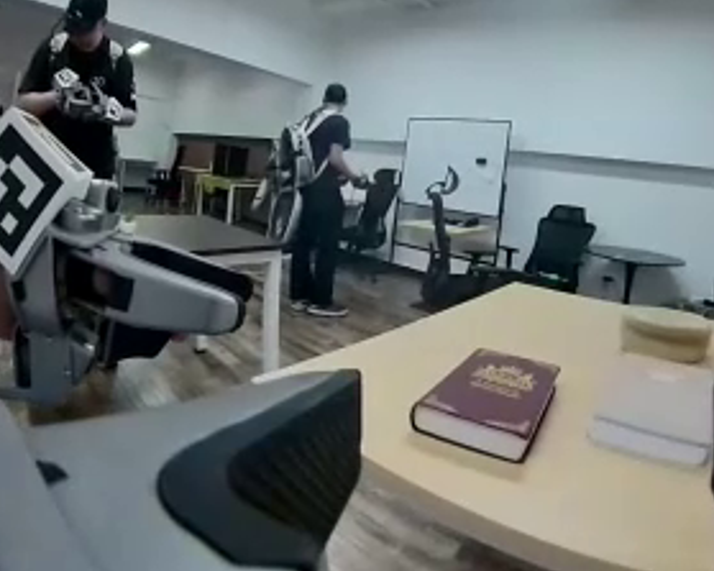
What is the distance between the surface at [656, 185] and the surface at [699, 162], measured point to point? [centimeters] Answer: 40.9cm.
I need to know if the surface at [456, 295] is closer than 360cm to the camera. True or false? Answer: True.
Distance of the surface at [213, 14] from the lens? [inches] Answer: 147.0in.
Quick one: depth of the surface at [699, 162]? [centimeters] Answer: 196.8cm.
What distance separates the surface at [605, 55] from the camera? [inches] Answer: 91.9in.
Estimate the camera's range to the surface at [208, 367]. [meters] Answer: 2.235m.
